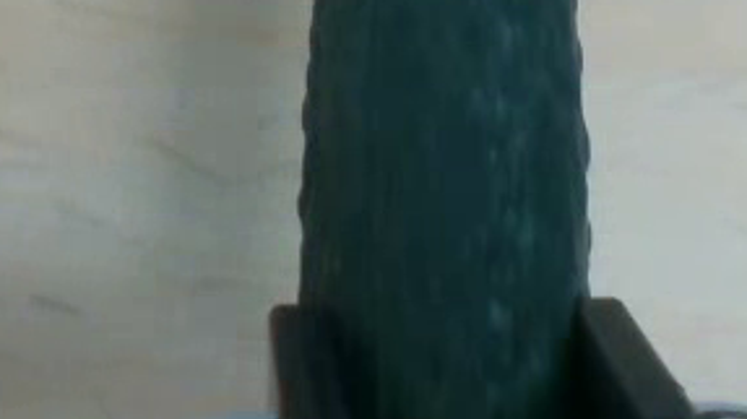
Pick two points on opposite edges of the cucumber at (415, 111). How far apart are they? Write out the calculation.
Actual span ≈ 3.5 cm
Edges: (304, 114), (582, 107)
Span in pixels = √((582 - 304)² + (114 - 107)²) = 278 px
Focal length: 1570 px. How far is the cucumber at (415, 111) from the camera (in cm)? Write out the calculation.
Depth = focal length × actual span / span in pixels = 1570 × 3.5 / 278 = 19.8 cm
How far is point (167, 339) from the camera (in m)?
0.30
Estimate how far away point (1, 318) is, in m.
0.30
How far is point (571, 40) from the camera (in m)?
0.20
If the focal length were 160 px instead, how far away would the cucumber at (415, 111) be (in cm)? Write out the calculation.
Depth = focal length × actual span / span in pixels = 160 × 3.5 / 278 = 2.0 cm
